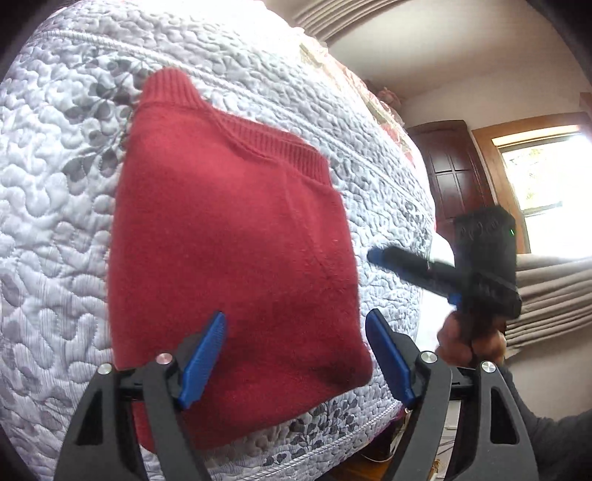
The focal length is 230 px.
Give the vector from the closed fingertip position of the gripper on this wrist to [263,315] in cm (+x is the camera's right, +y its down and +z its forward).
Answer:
(-2.4, 1.3, 3.3)

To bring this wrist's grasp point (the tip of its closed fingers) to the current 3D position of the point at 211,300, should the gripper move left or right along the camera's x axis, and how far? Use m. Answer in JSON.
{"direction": "left", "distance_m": 0.056}

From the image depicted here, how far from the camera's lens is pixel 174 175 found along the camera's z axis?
132 millimetres

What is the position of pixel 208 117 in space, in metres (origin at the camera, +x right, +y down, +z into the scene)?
(-0.079, -0.119, 0.165)

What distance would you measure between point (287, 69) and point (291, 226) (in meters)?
0.259

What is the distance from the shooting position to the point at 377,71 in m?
1.327

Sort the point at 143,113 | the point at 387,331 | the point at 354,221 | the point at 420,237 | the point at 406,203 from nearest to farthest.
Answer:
the point at 387,331
the point at 143,113
the point at 354,221
the point at 406,203
the point at 420,237

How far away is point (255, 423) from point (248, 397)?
0.026 m

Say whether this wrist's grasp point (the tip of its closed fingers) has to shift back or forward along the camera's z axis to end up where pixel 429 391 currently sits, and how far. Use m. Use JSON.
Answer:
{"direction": "back", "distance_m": 0.075}

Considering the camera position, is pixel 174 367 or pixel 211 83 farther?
pixel 211 83

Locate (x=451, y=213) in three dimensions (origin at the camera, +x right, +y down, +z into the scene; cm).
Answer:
(96.7, -23.4, 115.6)

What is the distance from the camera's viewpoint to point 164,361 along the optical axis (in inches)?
2.74

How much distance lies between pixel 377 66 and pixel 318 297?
1.970 metres

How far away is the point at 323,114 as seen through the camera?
0.970ft

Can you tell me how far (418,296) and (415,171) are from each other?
334mm

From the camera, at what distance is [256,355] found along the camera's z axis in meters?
0.158

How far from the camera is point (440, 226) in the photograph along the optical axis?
1.181 m

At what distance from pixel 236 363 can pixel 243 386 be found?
20 mm

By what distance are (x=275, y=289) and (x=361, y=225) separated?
226mm

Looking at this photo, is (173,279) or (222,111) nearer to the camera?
(173,279)

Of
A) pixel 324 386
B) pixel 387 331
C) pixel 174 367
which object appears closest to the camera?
pixel 174 367

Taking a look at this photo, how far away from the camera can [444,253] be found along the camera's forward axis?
2.303 feet

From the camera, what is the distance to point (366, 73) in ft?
4.509

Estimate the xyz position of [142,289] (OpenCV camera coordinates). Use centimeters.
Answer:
(-9.3, 2.3, 11.3)

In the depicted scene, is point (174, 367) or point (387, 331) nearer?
point (174, 367)

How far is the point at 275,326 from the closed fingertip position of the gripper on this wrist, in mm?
49

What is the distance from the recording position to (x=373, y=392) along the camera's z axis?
0.339 meters
